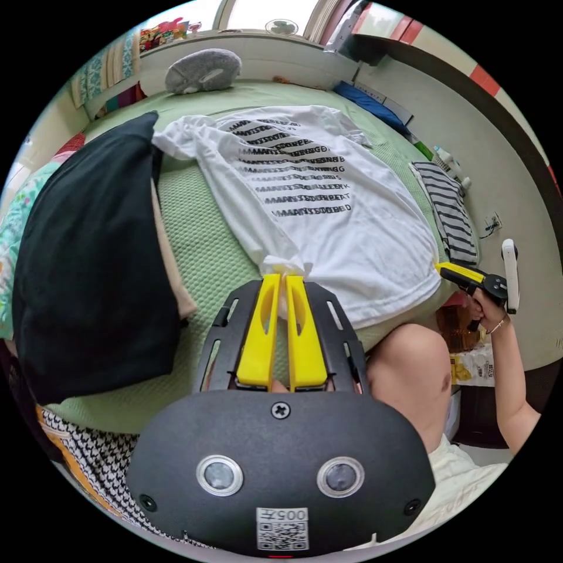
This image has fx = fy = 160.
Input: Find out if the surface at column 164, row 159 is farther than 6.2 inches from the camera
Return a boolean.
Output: True
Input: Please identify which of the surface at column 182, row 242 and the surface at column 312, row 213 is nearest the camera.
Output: surface at column 182, row 242
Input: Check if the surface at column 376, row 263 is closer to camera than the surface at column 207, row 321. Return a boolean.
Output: False
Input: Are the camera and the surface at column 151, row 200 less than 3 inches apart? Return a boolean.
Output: False
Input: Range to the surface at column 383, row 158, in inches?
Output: 16.4
